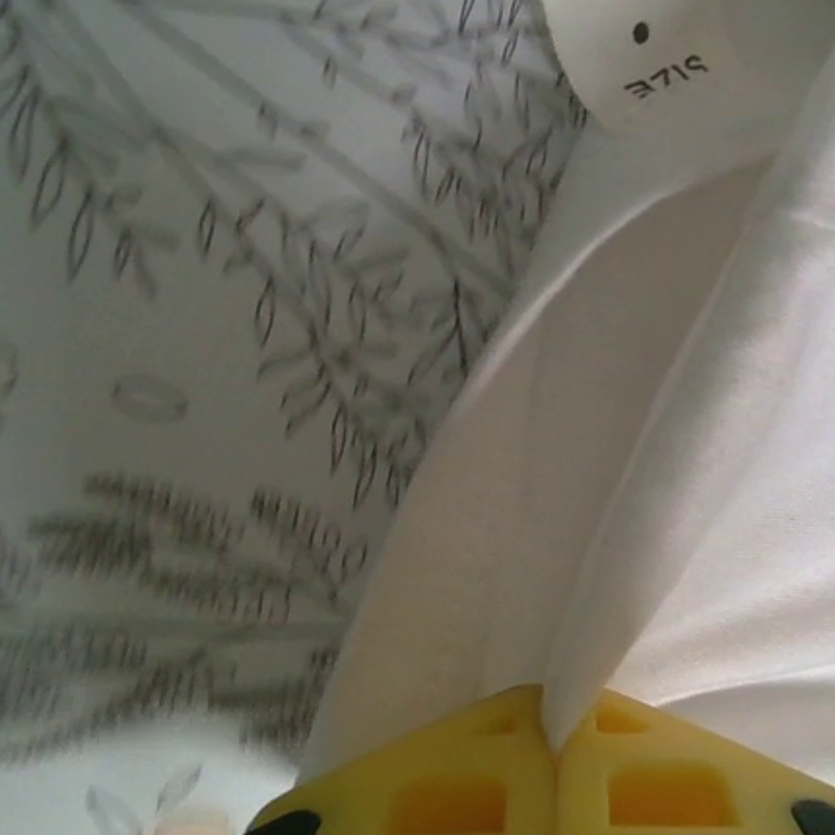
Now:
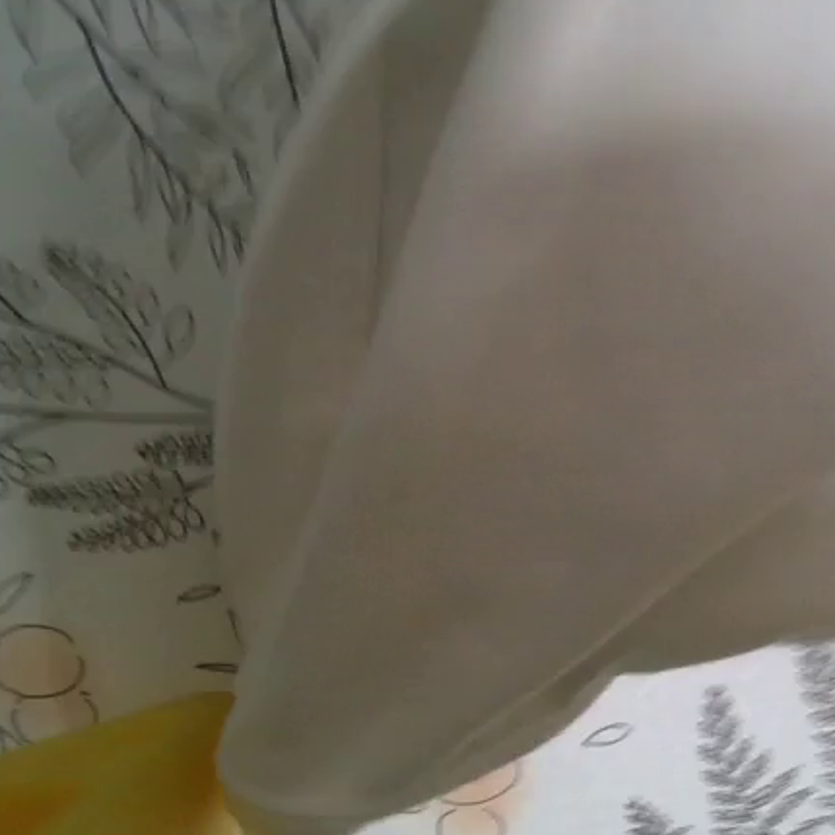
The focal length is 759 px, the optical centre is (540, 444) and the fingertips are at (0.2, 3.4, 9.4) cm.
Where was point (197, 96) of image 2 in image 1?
[388, 376]
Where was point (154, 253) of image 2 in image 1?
[342, 497]
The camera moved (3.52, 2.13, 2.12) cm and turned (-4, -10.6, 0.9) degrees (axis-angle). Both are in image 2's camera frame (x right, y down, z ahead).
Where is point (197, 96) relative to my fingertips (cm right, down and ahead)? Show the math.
Same point in image 1: (388, 376)
Lens distortion: small
Corrected for the turn = (388, 376) rotated by (4, 10.6, -0.9) degrees = (528, 325)
Disparity in x = 528 - 197 = 331 px
Pixels from centre = 528 - 540 = -12 px
Depth = (focal length * move right - pixels from centre * move ahead) / disparity = (759 * 3.52 - (-12) * 2.12) / 331 = (2671.68 - (-25.44)) / 331 = 2697.12 / 331 = 8.1 cm
Right of the camera = (x - centre x) * depth / focal length = (197 - 540) * 8.1 / 759 = -3.7 cm
Down from the camera = (y - centre y) * depth / focal length = (96 - 444) * 8.1 / 759 = -3.7 cm
From the fingertips = (right, down, depth) - fingertips = (-3.7, -3.7, 8.1) - (0.2, 3.4, 9.4) = (-3.9, -7.1, -1.3) cm
Would closing now pinch that exact spot? no
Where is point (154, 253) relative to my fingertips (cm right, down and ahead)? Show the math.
Same point in image 1: (342, 497)
Lens distortion: small
Corrected for the turn = (342, 497) rotated by (4, 10.6, -0.9) degrees = (487, 445)
Disparity in x = 487 - 154 = 333 px
Pixels from centre = 487 - 540 = -53 px
Depth = (focal length * move right - pixels from centre * move ahead) / disparity = (759 * 3.52 - (-53) * 2.12) / 333 = (2671.68 - (-112.36)) / 333 = 2784.04 / 333 = 8.4 cm
Right of the camera = (x - centre x) * depth / focal length = (154 - 540) * 8.4 / 759 = -4.3 cm
Down from the camera = (y - centre y) * depth / focal length = (253 - 444) * 8.4 / 759 = -2.1 cm
From the fingertips = (right, down, depth) - fingertips = (-4.3, -2.1, 8.4) - (0.2, 3.4, 9.4) = (-4.5, -5.5, -1.0) cm
Would closing now pinch that exact spot? no
